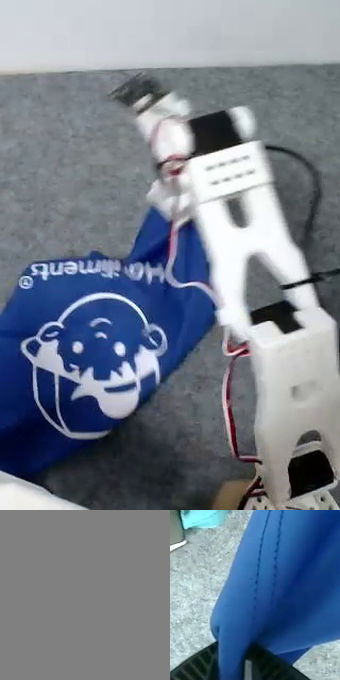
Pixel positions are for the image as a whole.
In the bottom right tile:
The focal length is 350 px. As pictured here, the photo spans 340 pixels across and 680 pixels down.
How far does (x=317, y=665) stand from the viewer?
9.21 inches

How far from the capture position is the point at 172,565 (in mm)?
249

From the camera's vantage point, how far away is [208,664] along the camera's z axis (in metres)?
0.12

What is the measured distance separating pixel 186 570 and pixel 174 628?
0.173 ft

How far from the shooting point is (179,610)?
0.863ft

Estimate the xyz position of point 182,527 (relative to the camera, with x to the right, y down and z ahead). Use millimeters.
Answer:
(-43, -40, 207)

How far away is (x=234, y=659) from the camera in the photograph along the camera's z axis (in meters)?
0.12

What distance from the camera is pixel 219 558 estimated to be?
232 millimetres

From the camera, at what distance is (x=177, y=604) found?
262 mm

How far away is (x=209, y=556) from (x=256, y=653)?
0.12m

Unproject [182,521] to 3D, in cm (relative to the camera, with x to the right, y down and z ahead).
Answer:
(-4.2, -4.3, 20.4)

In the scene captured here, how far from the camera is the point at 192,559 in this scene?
0.790ft
